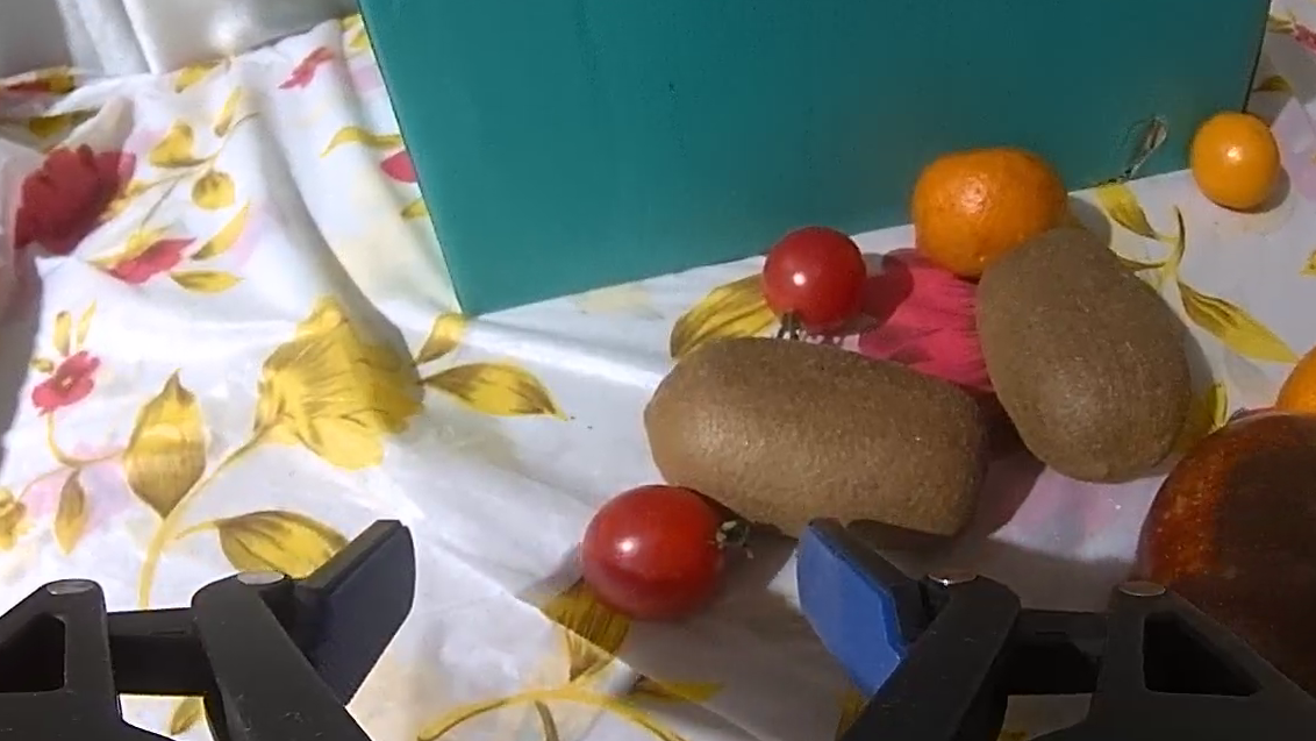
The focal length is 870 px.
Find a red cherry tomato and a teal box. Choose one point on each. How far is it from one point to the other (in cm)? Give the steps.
Red cherry tomato: pixel (653, 540), depth ≈ 16.5 cm
Teal box: pixel (672, 20), depth ≈ 19.5 cm
Gap across the image ≈ 11.3 cm
Depth gap = 19.5 − 16.5 = 3.0 cm
Straight-line distance = √(gap across the image² + depth gap²) = √(11.3² + 3.0²) = 11.7 cm
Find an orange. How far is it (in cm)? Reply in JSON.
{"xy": [977, 204], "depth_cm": 20.8}
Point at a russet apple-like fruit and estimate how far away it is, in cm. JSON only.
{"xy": [1299, 529], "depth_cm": 10.7}
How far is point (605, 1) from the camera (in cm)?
19.1
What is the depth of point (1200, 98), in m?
0.23
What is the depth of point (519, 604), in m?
0.18
